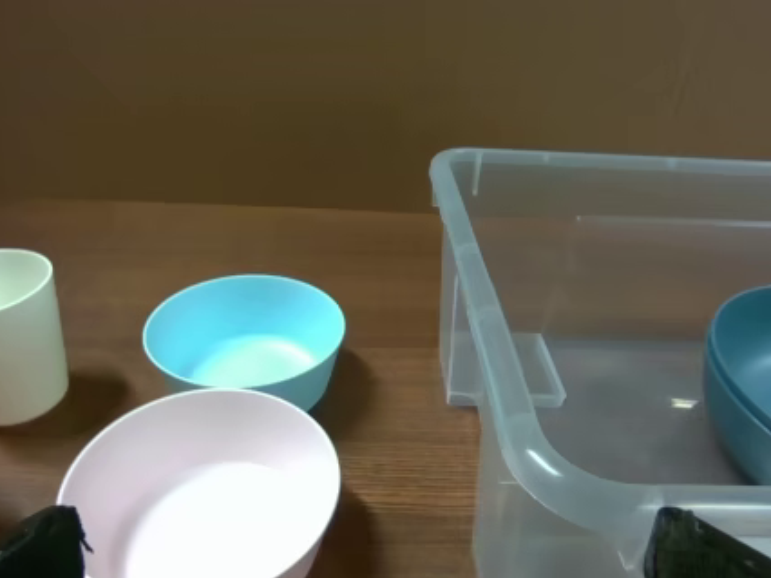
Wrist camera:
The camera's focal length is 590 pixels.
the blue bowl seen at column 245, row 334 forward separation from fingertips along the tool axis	31 centimetres
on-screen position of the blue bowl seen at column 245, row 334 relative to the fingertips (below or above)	above
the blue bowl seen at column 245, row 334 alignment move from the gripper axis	left: 9 centimetres, down: 12 centimetres
